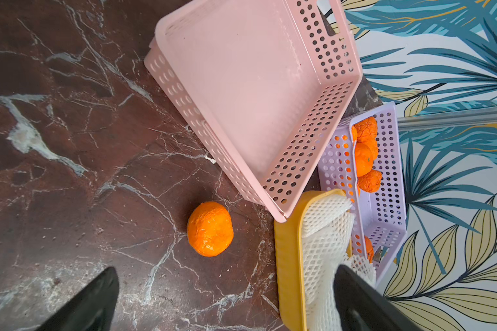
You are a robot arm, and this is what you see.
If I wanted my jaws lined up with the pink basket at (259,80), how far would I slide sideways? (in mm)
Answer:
Right 59 mm
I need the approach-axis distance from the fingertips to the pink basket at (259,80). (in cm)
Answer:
32.1 cm
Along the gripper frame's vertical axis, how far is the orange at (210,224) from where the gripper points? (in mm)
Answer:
Down 106 mm
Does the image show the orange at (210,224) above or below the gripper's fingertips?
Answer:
Above
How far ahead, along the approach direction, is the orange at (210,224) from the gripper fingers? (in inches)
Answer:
5.4 in
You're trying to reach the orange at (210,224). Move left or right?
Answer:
Left
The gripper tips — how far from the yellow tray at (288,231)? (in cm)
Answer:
28.6 cm
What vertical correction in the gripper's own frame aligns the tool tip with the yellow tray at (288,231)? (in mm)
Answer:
Down 179 mm
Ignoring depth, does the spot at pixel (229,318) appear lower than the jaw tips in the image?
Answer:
Yes
